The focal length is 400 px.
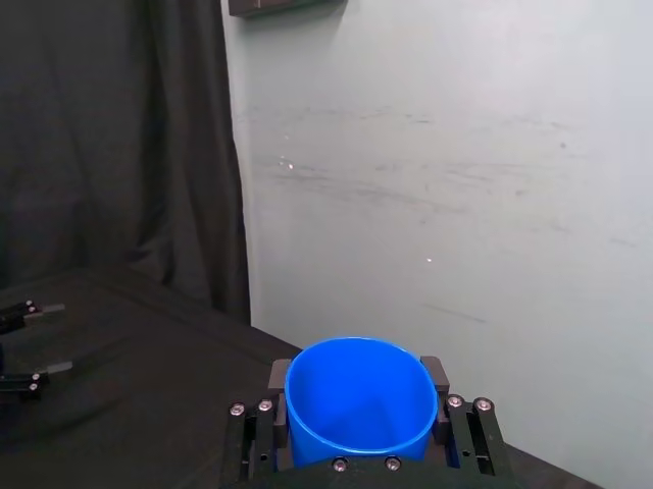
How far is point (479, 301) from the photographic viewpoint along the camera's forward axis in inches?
26.07

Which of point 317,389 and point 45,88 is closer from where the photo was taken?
point 317,389

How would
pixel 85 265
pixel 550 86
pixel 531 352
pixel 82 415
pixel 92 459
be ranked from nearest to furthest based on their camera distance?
pixel 92 459 < pixel 82 415 < pixel 550 86 < pixel 531 352 < pixel 85 265

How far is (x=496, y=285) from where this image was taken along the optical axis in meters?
0.638

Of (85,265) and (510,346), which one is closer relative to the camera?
(510,346)

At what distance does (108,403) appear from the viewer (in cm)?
43.2

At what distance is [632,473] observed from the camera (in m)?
0.591

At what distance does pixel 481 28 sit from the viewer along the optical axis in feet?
1.814

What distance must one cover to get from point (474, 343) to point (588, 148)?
351mm

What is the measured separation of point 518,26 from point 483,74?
69mm

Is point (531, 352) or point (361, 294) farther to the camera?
point (361, 294)

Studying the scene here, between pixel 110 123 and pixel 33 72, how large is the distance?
0.132 meters

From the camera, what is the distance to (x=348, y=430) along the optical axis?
188 mm

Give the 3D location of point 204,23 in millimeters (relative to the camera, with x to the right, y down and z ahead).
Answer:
(-250, -451, 790)

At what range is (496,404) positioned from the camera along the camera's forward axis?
696 millimetres

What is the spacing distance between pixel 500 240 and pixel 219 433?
0.473m

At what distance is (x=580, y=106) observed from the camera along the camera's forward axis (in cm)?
50.9

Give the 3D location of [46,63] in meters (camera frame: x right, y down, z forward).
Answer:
(-0.478, -0.316, 0.670)

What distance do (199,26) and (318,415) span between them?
0.835 m

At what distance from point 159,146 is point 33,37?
0.254m

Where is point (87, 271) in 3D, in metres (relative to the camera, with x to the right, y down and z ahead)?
(-0.472, 0.040, 0.774)

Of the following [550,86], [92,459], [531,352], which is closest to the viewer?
[92,459]

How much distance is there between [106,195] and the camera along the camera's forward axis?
78.2 centimetres
